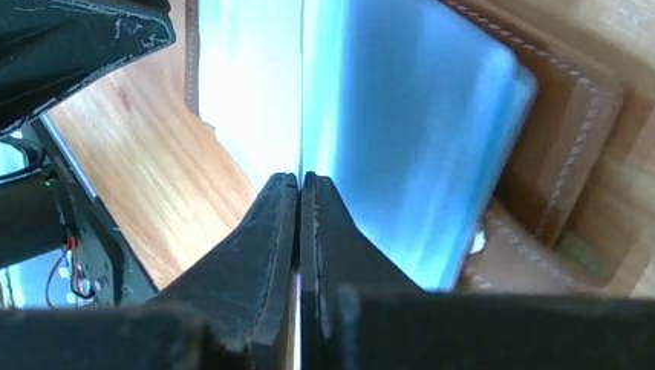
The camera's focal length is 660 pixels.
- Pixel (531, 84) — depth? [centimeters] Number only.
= 12.9
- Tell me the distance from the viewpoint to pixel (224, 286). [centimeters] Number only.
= 8.4
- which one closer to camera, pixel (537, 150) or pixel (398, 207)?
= pixel (537, 150)
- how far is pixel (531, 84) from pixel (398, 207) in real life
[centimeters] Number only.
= 5.1
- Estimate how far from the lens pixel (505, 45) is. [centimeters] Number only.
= 13.6
